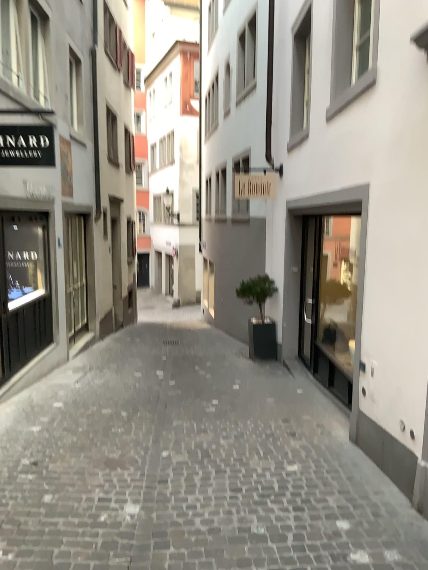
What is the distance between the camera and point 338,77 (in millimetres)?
4531

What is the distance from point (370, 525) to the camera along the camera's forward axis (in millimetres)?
2836

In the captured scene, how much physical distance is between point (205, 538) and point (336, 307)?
8.76 feet

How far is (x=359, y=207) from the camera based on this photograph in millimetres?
4086

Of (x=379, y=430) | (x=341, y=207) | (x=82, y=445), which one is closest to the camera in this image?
(x=379, y=430)

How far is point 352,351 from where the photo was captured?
4246mm

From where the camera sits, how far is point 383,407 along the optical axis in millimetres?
3586

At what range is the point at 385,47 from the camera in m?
3.49

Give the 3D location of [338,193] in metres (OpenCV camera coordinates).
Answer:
(1.15, -0.83, 4.44)

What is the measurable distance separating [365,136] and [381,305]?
4.56 ft

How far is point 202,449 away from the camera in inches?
159

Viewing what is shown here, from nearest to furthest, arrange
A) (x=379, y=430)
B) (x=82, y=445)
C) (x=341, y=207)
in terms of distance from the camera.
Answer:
(x=379, y=430) < (x=82, y=445) < (x=341, y=207)

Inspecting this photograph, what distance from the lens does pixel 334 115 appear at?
15.1ft

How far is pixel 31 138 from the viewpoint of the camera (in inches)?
175

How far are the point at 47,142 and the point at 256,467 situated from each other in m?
3.44

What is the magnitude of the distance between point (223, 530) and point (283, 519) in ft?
1.27

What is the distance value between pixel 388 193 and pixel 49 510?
3125 millimetres

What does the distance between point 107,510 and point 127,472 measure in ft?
1.87

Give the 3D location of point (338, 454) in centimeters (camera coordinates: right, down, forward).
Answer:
(100, 139, 387)

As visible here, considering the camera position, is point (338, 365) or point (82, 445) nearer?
point (82, 445)

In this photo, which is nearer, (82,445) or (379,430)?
(379,430)

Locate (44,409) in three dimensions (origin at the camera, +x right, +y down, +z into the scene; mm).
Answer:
(-1773, 1317, 4965)
